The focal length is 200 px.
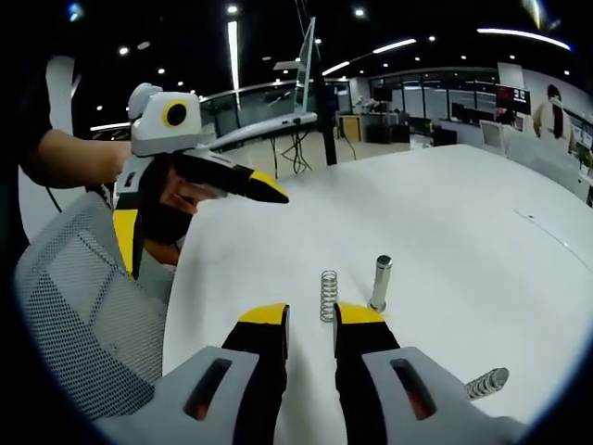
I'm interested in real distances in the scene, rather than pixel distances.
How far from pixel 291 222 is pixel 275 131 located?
0.22 metres

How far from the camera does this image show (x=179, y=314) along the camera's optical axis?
0.548 feet

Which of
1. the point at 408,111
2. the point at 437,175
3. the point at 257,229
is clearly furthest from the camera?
the point at 408,111

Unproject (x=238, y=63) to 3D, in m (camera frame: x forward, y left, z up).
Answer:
(3.506, 1.603, 3.803)

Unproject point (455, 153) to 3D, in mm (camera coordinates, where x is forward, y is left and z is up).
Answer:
(595, -620, 267)

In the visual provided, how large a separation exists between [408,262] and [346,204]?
6.45 inches

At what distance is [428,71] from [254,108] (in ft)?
16.50

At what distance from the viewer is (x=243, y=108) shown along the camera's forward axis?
4.70m

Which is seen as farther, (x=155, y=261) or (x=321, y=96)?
(x=321, y=96)

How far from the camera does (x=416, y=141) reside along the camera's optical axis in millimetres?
4121

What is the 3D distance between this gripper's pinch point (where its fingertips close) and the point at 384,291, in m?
0.06

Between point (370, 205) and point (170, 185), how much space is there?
29.8 cm

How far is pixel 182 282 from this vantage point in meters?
0.21

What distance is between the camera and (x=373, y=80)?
463.0 cm

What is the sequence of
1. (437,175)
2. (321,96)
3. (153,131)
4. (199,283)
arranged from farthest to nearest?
(321,96) → (437,175) → (199,283) → (153,131)

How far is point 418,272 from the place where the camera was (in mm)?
177

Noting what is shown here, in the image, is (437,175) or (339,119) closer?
(437,175)

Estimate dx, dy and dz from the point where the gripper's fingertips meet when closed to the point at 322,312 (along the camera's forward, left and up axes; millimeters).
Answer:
(31, -12, -20)

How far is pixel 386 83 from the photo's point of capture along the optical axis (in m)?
4.48

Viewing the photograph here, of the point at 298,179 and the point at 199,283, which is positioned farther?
the point at 298,179

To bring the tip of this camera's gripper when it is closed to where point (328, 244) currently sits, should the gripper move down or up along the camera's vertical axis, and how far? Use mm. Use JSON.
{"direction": "up", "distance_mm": 29}

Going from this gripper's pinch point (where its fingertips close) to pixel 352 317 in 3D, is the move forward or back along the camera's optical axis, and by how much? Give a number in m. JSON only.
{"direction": "back", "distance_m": 0.042}

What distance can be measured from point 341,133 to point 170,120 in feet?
17.29

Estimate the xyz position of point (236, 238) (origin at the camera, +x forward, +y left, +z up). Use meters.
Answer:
(0.288, 0.103, -0.031)

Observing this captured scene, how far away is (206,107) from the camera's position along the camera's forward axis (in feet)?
14.70

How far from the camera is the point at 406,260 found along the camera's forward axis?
197 mm

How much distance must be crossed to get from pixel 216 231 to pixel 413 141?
527.9cm
